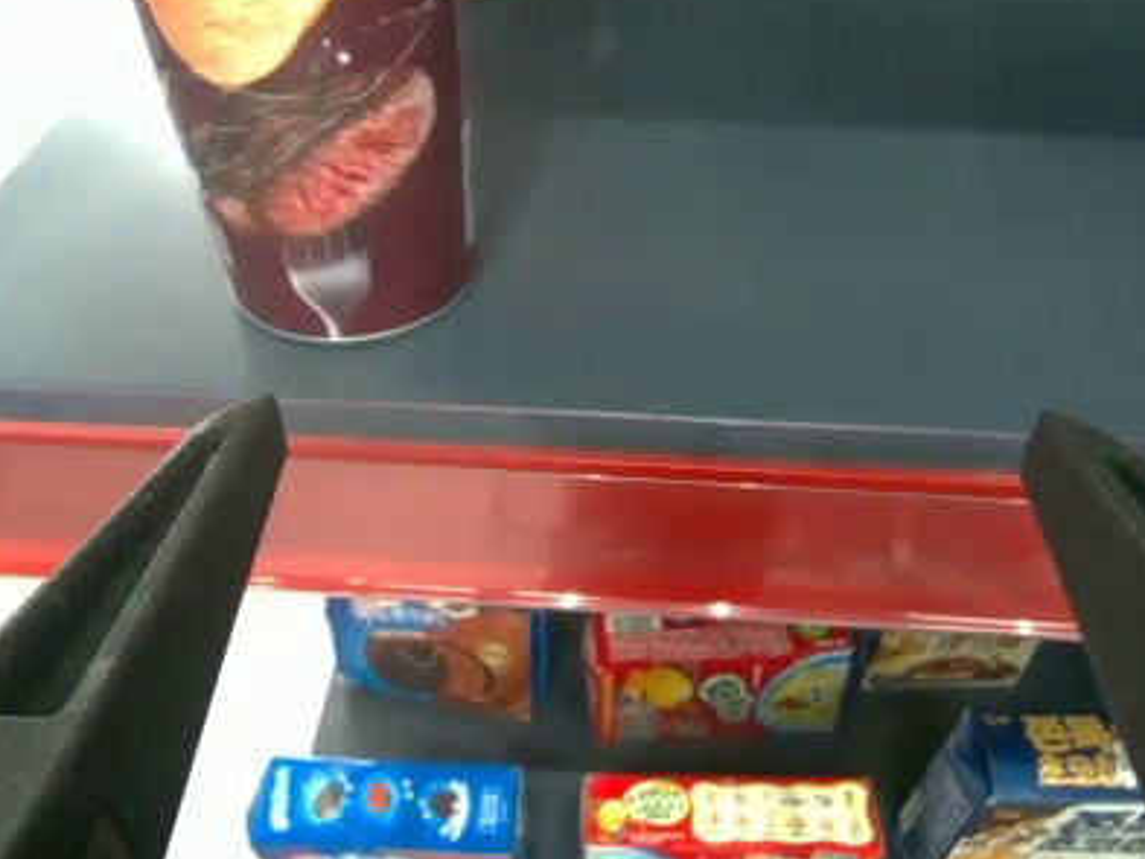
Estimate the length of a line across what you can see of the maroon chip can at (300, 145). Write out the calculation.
Actual span ≈ 5.7 cm
Edges: (186, 150), (463, 139)
Span in the image = √((463 - 186)² + (150 - 139)²) = 277 px
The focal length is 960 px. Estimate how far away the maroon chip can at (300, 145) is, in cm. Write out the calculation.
Distance from the camera = focal length × actual span / span in the image = 960 × 5.7 / 277 = 19.8 cm
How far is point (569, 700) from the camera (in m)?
0.529
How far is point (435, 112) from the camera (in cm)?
19.6
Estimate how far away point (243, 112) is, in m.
0.184
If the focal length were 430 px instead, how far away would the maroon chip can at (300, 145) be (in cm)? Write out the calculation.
Distance from the camera = focal length × actual span / span in the image = 430 × 5.7 / 277 = 8.8 cm
